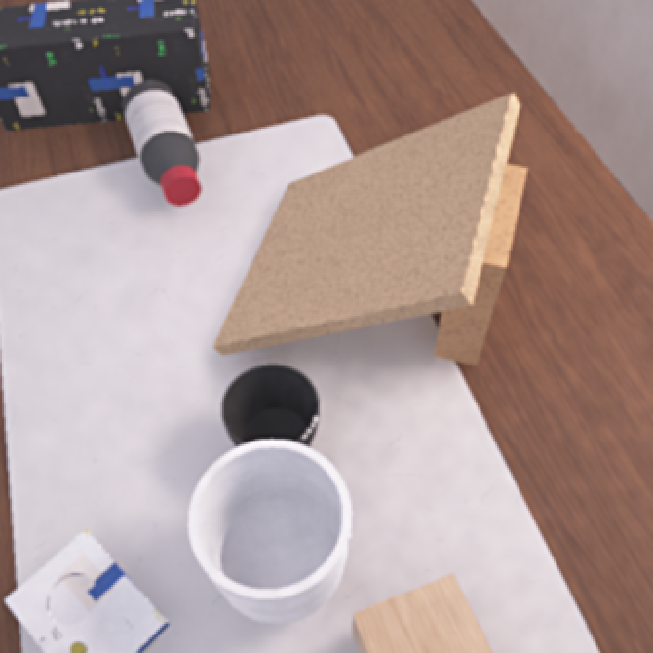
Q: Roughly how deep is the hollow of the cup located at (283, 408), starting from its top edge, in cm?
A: Around 4 cm
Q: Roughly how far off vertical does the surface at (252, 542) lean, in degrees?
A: Around 90 degrees
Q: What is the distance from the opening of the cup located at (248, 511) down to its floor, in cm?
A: Around 7 cm
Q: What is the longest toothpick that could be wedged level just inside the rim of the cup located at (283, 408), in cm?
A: Around 6 cm
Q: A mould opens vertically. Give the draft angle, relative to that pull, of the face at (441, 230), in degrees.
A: Around 53 degrees
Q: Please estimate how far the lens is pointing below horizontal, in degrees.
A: Around 55 degrees
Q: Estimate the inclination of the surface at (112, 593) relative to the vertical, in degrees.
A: Around 90 degrees
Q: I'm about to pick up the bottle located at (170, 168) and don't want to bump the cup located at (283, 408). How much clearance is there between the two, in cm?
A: Around 19 cm
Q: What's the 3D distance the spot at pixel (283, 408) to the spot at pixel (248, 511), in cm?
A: Around 7 cm
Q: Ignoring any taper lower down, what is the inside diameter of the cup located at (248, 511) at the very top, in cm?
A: Around 8 cm
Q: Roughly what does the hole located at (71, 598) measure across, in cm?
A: Around 3 cm
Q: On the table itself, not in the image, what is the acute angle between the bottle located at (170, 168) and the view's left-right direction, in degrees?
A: Around 69 degrees
